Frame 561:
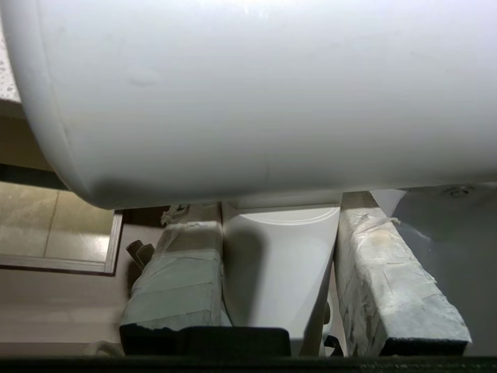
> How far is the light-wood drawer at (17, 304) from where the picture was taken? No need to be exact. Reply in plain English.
The camera sees the light-wood drawer at (17, 304) at a depth of 0.67 meters.
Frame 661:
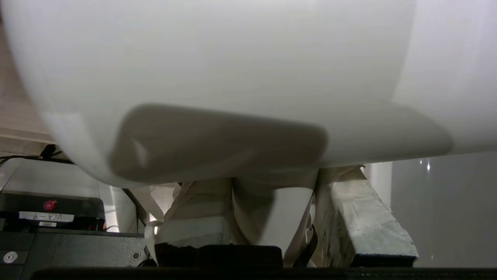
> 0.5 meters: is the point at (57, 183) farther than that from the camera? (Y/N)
Y
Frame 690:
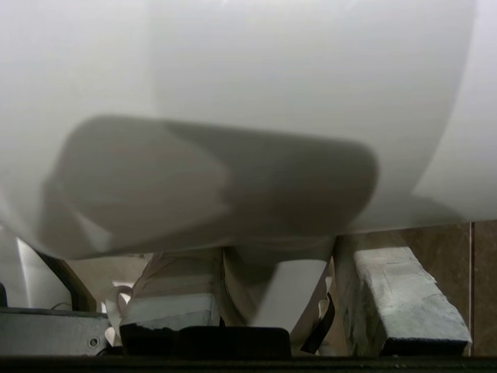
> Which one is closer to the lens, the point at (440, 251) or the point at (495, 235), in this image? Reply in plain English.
Of the point at (440, 251) and the point at (495, 235), the one in front from the camera's view is the point at (495, 235).
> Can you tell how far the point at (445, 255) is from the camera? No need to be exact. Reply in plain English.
The range from the camera to the point at (445, 255) is 0.44 meters.
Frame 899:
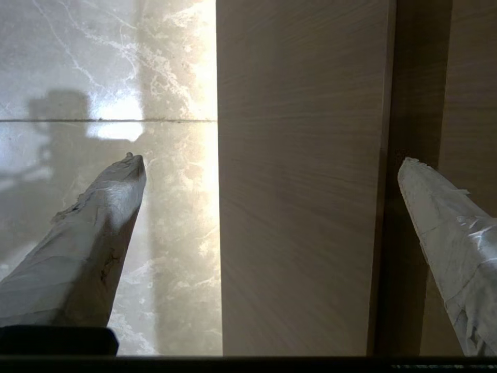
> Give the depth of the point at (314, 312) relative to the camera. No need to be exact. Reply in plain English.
The distance between the lens and the point at (314, 312) is 0.24 meters.
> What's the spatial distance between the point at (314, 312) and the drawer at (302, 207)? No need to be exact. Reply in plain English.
The distance of the point at (314, 312) from the drawer at (302, 207) is about 0.07 meters.
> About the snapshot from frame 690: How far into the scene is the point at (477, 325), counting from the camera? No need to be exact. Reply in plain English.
From where the picture was taken, the point at (477, 325) is about 0.38 meters away.
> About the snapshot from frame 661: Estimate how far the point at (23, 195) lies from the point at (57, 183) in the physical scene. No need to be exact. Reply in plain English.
A straight line from the point at (57, 183) to the point at (23, 195) would be 0.07 meters long.
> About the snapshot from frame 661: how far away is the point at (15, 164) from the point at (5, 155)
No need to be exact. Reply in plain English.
The vector from the point at (5, 155) to the point at (15, 164) has a length of 0.06 meters.
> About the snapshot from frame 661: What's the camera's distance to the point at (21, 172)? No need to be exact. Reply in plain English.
The point at (21, 172) lies at roughly 0.64 meters from the camera.
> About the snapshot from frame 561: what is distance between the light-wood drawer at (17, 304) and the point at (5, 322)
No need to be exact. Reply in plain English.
The distance separating the light-wood drawer at (17, 304) and the point at (5, 322) is roughly 0.04 meters.
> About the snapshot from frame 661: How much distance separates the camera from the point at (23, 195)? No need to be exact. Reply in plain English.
The camera sees the point at (23, 195) at a depth of 0.61 meters.
